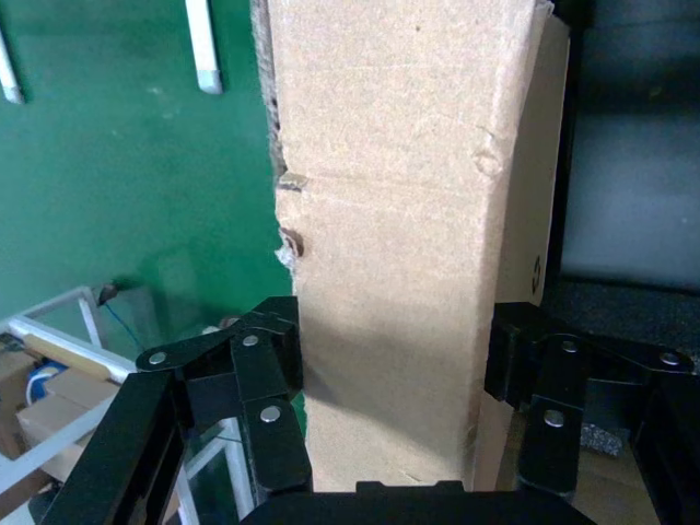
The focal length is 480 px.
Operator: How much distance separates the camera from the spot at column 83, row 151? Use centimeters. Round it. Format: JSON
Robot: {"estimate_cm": 188}
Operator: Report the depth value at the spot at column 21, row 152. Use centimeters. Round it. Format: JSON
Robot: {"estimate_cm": 212}
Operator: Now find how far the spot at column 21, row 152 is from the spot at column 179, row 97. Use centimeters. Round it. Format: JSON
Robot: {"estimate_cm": 114}
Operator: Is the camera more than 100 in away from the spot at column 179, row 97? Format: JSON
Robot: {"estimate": false}
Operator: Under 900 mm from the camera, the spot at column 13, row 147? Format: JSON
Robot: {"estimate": false}
